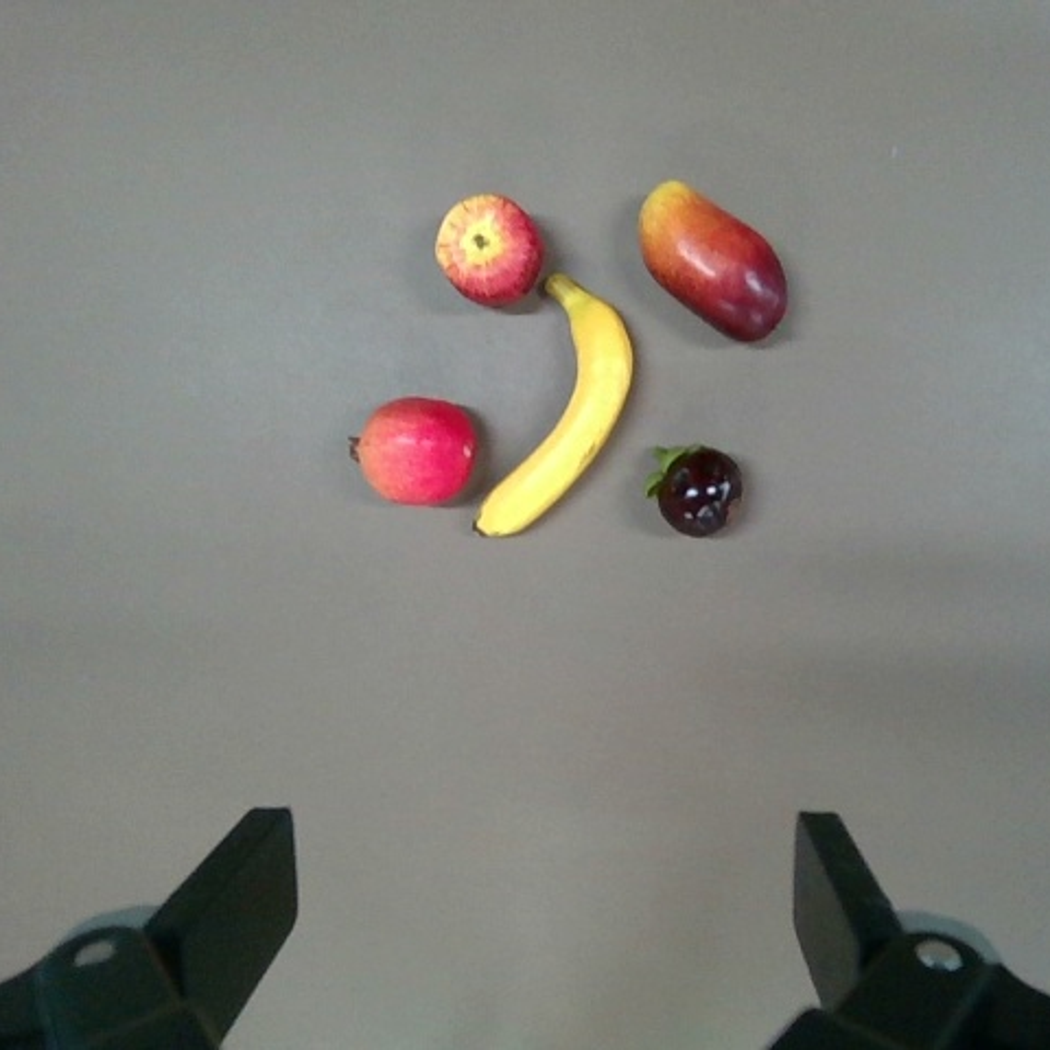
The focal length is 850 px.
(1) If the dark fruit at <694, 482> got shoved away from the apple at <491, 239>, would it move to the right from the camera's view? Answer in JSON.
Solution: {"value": "yes"}
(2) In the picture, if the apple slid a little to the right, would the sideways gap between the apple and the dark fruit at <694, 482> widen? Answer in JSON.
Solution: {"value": "no"}
